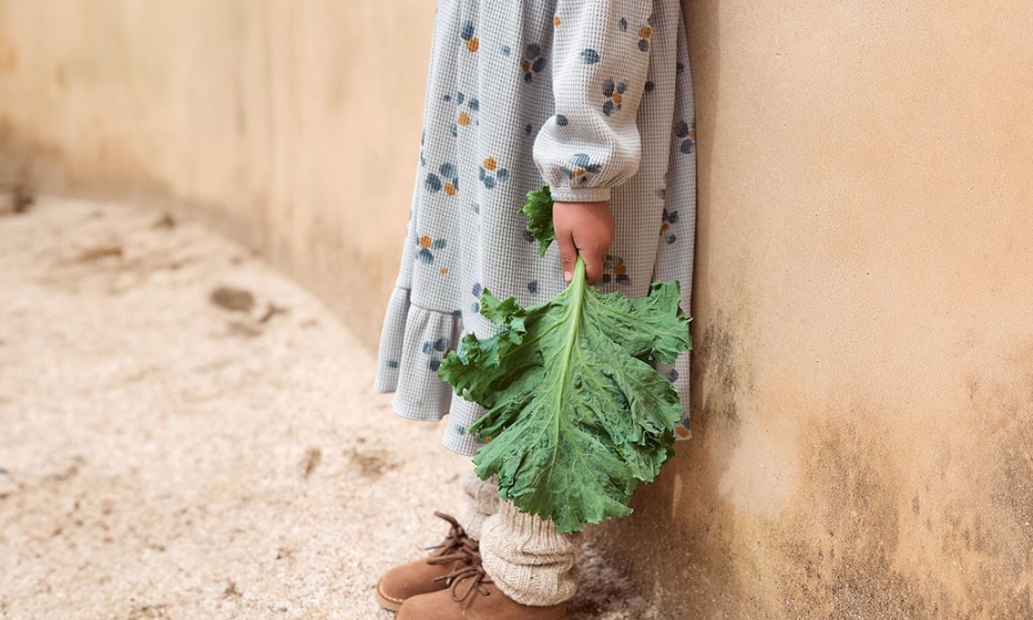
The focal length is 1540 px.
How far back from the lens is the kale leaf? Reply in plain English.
The depth of the kale leaf is 109 centimeters.
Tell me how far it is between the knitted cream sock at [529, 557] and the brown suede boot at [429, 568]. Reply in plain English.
Measured in 3D, the distance from the knitted cream sock at [529, 557] to the brown suede boot at [429, 568] is 14 centimeters.
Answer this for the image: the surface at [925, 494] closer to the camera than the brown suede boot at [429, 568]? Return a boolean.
true
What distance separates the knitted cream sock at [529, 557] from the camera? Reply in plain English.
The range from the camera to the knitted cream sock at [529, 557] is 119 centimeters.
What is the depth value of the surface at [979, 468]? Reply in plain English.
In camera coordinates, the surface at [979, 468] has a depth of 94 centimeters.
